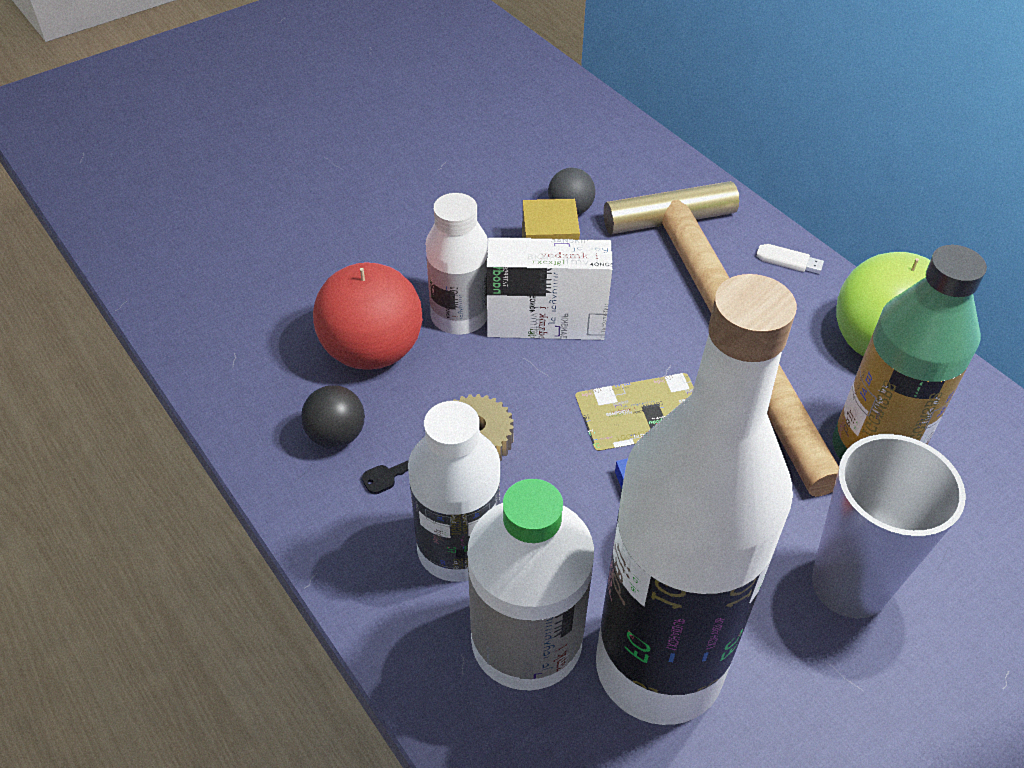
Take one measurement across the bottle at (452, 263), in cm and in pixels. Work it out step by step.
Actual size: about 4.2 cm
Edges: (427, 263), (486, 263)
Apparent size = 486 - 427 = 59 px
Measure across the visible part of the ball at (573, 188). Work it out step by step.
Actual size: about 3.8 cm
Edges: (553, 177), (593, 200)
Apparent size = sqrt((593 - 553)^2 + (200 - 177)^2) = 46 px
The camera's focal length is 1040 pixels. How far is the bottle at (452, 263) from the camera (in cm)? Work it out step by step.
Distance from the camera = focal length * actual size / apparent size = 1040 * 4.2 / 59 = 74.0 cm
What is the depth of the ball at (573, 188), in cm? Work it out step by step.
Distance from the camera = focal length * actual size / apparent size = 1040 * 3.8 / 46 = 85.9 cm
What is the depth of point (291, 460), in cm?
70.9
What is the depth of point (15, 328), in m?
1.98
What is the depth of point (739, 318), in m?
0.38
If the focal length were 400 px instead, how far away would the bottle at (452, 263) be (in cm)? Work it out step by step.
Distance from the camera = focal length * actual size / apparent size = 400 * 4.2 / 59 = 28.5 cm
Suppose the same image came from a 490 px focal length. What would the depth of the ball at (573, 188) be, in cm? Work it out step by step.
Distance from the camera = focal length * actual size / apparent size = 490 * 3.8 / 46 = 40.5 cm
